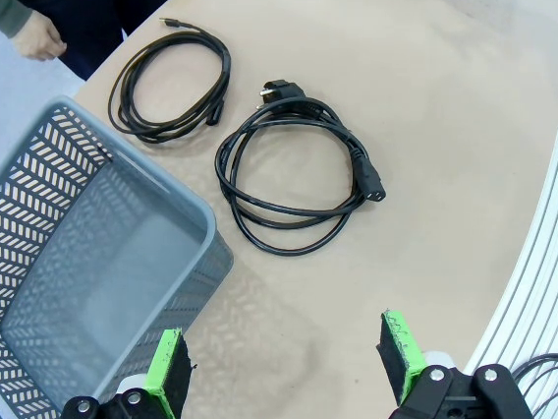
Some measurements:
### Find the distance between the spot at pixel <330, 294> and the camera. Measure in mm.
336 millimetres

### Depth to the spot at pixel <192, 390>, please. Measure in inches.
12.4 inches

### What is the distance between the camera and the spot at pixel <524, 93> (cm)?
39.3 centimetres

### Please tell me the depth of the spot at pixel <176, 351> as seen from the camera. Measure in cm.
11.6 centimetres

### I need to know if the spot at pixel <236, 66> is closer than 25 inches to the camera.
Yes

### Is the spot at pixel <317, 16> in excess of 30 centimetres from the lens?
Yes

